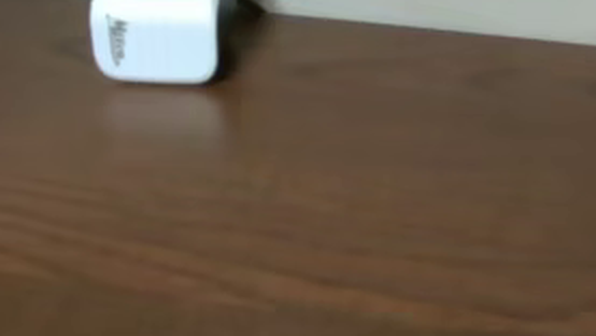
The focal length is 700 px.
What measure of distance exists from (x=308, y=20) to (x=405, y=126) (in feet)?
0.634

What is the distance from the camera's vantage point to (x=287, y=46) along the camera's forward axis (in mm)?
575

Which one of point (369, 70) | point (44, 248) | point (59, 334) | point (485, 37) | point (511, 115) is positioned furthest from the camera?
point (485, 37)

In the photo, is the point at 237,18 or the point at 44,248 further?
the point at 237,18

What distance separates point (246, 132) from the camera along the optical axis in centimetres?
46.9

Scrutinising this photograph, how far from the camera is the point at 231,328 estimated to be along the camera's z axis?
33.0 cm

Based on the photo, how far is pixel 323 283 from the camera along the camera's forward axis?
0.351 metres

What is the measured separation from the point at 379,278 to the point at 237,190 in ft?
0.357

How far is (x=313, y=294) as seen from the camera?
34.5cm

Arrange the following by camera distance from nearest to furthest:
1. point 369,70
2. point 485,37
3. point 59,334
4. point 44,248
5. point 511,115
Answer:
point 59,334 → point 44,248 → point 511,115 → point 369,70 → point 485,37

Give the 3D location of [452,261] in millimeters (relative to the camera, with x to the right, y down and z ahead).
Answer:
(81, 49, 358)

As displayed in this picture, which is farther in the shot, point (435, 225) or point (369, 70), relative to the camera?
point (369, 70)

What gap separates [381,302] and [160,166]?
171 millimetres

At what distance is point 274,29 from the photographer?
603mm

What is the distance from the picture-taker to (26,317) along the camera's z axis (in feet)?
1.123

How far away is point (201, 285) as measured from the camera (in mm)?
355

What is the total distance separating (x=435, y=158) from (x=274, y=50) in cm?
19.3

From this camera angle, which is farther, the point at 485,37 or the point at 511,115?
the point at 485,37

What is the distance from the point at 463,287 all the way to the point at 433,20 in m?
0.324

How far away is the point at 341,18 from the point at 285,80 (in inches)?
4.99

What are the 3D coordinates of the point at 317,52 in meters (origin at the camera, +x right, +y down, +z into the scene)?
(0.017, -0.093, 0.566)

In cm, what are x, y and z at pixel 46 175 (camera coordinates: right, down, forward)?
(-14.5, 0.4, 43.6)

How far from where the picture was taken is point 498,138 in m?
0.452
